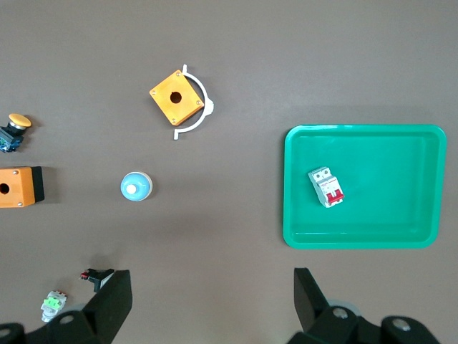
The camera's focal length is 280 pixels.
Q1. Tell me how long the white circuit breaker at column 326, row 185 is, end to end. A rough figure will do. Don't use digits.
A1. Three inches

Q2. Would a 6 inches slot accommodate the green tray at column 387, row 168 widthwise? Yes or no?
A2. No

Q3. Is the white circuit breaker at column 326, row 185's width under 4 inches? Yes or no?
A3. Yes

